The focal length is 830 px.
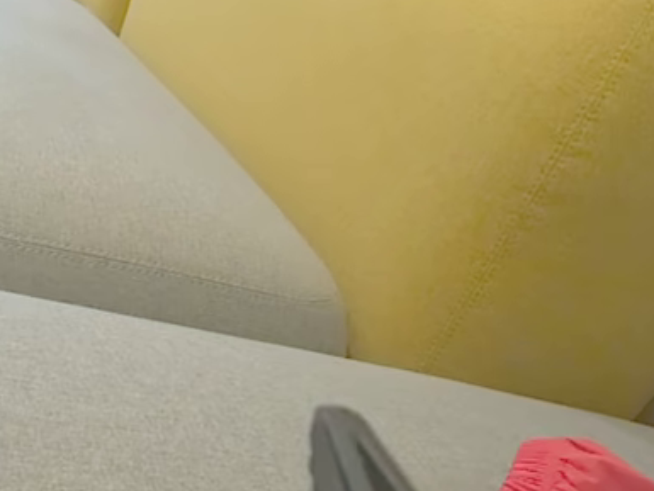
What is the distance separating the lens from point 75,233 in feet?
1.99

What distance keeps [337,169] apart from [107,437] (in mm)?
612

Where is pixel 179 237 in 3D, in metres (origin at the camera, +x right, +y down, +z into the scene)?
(-0.119, -0.008, 0.674)

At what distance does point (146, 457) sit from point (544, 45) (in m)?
0.54

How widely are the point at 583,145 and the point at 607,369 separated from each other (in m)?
0.24

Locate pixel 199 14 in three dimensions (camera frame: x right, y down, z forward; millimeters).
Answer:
(-195, -349, 1305)

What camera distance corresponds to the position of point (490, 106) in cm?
75.4

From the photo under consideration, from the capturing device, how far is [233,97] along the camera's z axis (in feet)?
3.72

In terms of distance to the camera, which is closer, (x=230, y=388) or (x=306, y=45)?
(x=230, y=388)

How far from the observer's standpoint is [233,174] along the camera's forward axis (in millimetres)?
929

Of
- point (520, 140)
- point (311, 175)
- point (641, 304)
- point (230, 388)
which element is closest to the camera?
point (230, 388)

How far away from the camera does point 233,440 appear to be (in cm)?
35.9

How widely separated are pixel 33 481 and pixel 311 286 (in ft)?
1.61

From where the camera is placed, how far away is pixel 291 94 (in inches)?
40.10

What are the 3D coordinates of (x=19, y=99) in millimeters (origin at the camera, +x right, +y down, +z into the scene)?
(-280, -137, 748)

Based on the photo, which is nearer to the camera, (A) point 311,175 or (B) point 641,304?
(B) point 641,304

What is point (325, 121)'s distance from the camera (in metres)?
0.94

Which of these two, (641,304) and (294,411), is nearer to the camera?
(294,411)

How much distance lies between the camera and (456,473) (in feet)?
1.40

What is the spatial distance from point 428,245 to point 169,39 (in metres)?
0.77

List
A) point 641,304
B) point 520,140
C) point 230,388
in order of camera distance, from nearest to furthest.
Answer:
point 230,388, point 520,140, point 641,304

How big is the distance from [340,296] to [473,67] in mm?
227

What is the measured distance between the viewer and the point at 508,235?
2.403 feet
